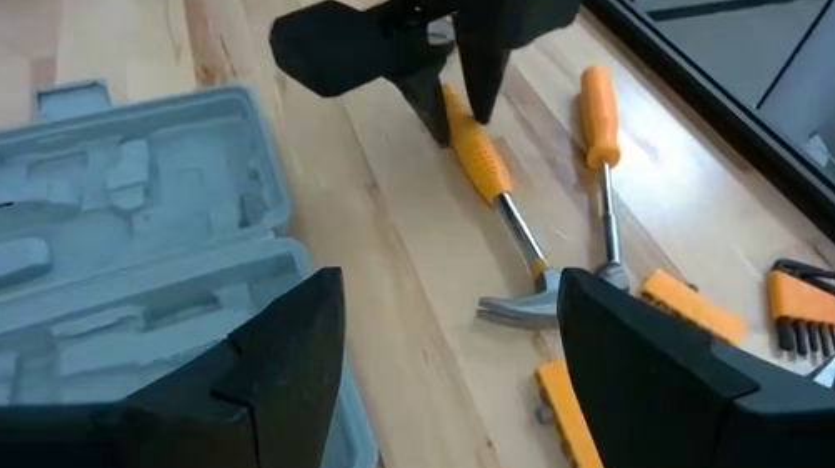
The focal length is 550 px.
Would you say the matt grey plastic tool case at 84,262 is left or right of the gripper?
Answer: Left.
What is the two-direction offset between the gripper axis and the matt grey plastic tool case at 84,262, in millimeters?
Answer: Left by 177 mm, down by 66 mm.
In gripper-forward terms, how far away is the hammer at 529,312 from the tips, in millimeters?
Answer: Roughly 133 mm.
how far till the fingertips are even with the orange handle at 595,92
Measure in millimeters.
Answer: Roughly 281 mm.
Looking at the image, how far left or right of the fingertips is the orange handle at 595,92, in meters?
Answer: Right by 0.111 m.
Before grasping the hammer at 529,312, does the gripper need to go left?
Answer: No.
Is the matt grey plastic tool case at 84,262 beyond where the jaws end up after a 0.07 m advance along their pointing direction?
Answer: Yes.
